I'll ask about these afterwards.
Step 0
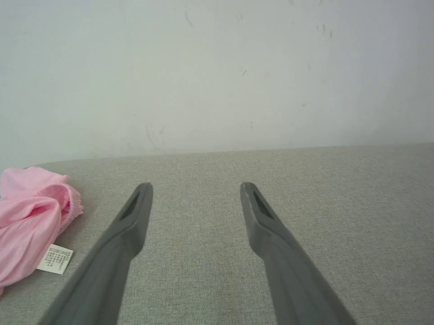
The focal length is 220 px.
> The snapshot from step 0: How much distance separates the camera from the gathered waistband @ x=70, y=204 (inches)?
~10 in.
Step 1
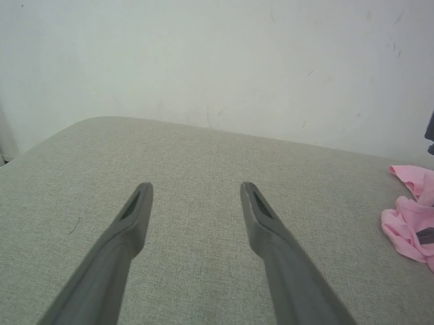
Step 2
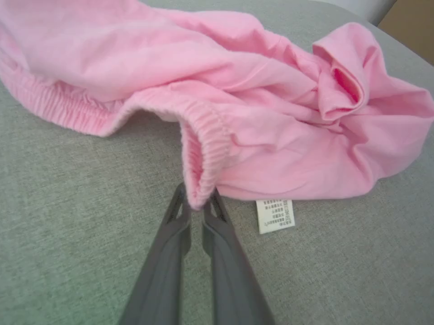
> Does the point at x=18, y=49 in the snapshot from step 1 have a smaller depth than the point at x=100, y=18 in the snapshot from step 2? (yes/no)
No.
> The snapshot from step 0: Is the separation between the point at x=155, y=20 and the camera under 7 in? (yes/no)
No.
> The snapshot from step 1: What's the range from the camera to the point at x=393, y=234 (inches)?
~10 in.
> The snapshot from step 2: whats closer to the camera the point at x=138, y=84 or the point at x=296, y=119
The point at x=138, y=84.
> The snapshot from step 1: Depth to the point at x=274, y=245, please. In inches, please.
~3 in.
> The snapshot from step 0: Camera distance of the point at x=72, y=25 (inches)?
~17 in.
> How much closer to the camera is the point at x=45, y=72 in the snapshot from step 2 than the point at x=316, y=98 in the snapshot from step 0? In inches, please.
18 in.
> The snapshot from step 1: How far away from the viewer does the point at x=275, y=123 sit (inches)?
~25 in.
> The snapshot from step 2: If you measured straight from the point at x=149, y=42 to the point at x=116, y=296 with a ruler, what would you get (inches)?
~5 in.
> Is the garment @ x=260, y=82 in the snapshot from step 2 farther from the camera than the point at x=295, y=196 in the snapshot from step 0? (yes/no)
No.
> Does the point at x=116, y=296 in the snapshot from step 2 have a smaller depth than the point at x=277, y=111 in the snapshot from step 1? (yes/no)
Yes.
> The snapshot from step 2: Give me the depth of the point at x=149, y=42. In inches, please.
~5 in.
